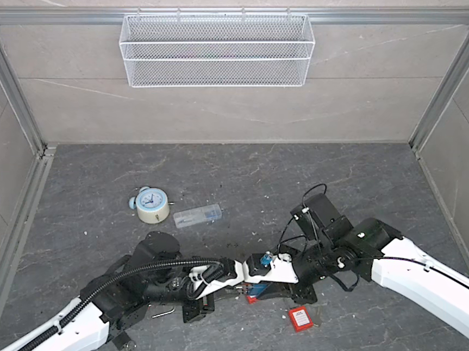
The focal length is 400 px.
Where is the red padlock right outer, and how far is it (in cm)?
(300, 319), 87.6 cm
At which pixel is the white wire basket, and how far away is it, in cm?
(253, 56), 95.6 cm
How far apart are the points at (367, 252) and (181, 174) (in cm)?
69.5
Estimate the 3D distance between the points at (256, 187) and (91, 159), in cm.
50.0
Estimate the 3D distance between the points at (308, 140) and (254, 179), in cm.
25.2
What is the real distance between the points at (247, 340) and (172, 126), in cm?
65.9
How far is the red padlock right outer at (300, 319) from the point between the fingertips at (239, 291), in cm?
23.1
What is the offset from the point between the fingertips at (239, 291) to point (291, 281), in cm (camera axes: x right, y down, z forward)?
8.2, -3.4, -6.2
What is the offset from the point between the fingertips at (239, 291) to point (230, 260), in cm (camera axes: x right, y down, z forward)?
-2.1, -7.7, -10.0
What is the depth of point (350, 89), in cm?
112.0
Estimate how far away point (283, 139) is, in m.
1.264
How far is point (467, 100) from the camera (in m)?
1.053
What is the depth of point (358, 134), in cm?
126.1
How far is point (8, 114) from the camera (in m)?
1.115
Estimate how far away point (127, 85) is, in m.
0.962
